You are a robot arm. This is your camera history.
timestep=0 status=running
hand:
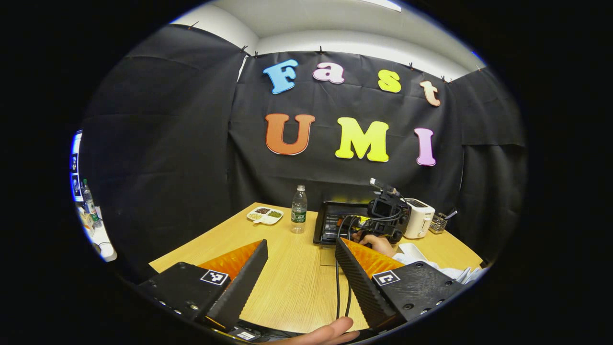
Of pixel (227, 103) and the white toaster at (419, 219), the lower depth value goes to the white toaster at (419, 219).
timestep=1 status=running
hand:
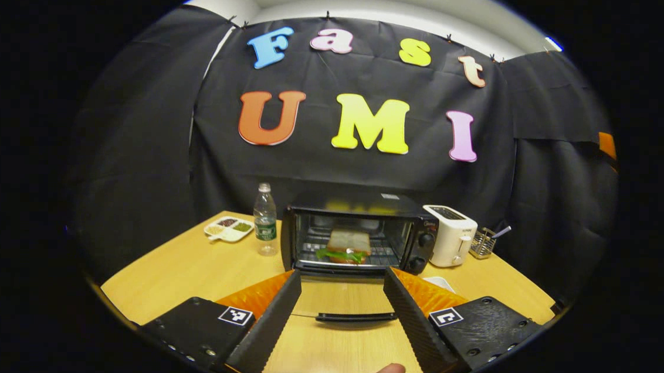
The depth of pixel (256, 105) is 0.73 metres.
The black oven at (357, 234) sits 0.44 metres from the camera.
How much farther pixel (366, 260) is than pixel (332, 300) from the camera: 0.07 metres.
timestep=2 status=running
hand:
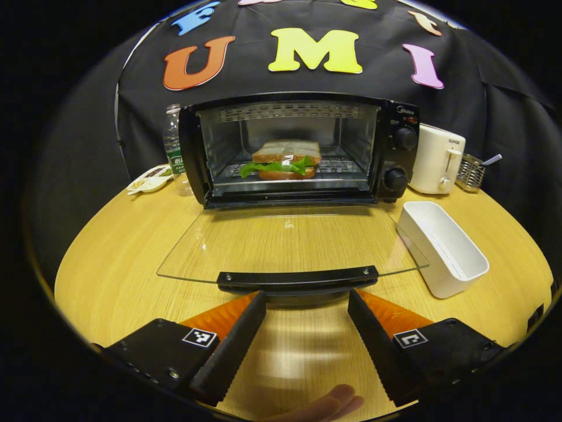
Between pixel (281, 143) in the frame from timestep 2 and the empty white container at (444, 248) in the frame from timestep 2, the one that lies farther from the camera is pixel (281, 143) in the frame from timestep 2.
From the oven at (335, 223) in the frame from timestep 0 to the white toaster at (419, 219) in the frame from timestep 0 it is 0.35 metres.
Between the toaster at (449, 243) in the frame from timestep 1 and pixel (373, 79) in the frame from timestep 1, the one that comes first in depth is the toaster at (449, 243) in the frame from timestep 1.
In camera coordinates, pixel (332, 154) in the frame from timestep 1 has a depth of 0.76 metres.
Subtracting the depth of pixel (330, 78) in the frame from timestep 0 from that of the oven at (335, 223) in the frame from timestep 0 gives -0.36 metres.
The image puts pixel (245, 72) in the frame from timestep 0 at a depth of 0.80 metres.
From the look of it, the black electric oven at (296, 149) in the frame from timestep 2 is 0.27 metres from the camera.
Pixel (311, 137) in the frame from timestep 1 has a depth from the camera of 0.75 metres.
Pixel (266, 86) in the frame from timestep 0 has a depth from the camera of 0.86 metres.
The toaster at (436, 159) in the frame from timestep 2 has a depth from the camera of 0.23 metres.
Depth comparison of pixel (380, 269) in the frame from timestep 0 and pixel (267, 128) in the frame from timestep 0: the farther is pixel (267, 128) in the frame from timestep 0.
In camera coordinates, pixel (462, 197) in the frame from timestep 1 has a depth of 0.72 metres.
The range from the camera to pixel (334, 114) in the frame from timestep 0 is 0.86 metres.
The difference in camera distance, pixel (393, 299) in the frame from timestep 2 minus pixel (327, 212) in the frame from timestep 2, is -0.13 metres.
